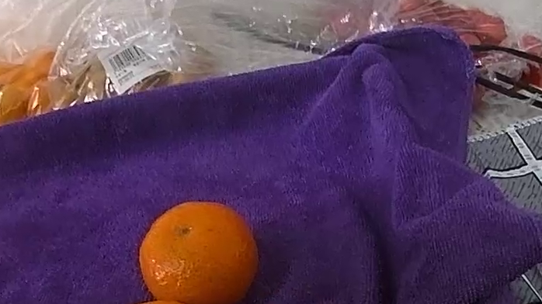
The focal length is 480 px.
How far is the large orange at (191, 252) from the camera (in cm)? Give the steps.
True size ≈ 4.1 cm
Edge pixels: (144, 238), (255, 271)
Size in pixels = sqrt((255 - 144)^2 + (271 - 238)^2) = 116 px
Distance from the camera = focal length * true size / size in pixels = 480 * 4.1 / 116 = 17.0 cm
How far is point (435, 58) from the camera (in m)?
0.229
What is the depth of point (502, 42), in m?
0.263
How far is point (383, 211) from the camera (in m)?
0.178
